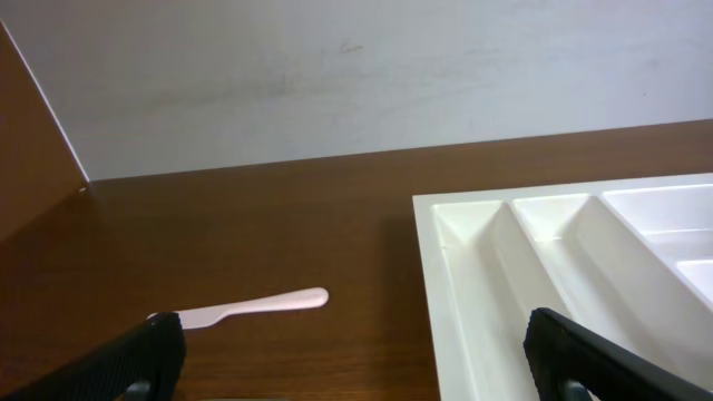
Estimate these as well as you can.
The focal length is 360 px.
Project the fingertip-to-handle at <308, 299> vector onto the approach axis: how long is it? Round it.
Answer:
approximately 19 centimeters
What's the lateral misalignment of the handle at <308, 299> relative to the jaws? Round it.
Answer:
left: 5 centimeters
